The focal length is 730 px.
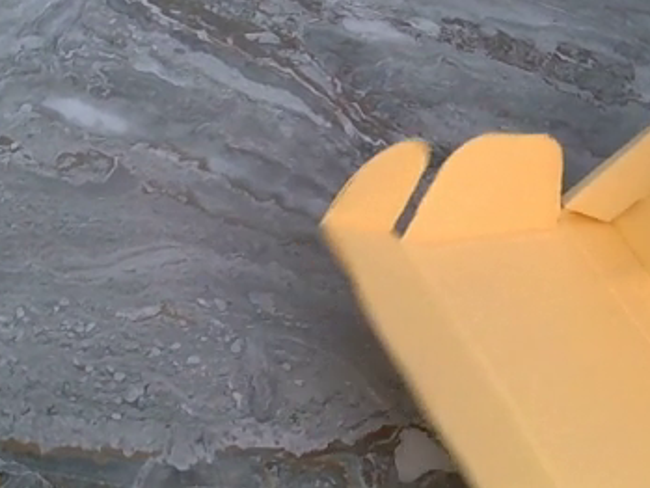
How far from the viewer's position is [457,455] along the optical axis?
195 millimetres

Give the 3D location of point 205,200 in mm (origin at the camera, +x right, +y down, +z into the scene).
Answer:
(-46, -17, 280)

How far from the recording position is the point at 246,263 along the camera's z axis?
269 mm

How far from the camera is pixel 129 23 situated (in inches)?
12.75

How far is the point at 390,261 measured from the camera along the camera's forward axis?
0.771ft

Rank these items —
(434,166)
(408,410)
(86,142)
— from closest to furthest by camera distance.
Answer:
1. (408,410)
2. (86,142)
3. (434,166)

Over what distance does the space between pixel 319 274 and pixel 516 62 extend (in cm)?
19.1

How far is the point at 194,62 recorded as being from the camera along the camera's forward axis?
0.322 meters

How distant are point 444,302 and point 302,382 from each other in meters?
0.055

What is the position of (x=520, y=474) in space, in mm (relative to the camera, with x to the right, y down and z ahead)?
(57, 67, 210)

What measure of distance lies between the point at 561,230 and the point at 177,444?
172 mm

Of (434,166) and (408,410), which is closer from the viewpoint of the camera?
(408,410)

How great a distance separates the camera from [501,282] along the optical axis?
0.264 m

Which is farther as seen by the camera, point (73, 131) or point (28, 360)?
point (73, 131)

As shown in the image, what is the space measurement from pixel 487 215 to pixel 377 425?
86 mm

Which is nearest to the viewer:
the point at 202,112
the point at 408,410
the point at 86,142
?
the point at 408,410

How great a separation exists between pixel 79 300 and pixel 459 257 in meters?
0.132

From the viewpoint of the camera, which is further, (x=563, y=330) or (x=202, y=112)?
(x=202, y=112)

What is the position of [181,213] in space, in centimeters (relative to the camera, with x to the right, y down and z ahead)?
(-5.4, -1.1, 27.3)

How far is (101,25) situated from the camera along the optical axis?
0.318m

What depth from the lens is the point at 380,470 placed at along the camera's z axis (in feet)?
0.778

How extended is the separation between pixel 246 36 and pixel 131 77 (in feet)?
0.208

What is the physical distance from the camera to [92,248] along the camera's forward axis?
0.253m
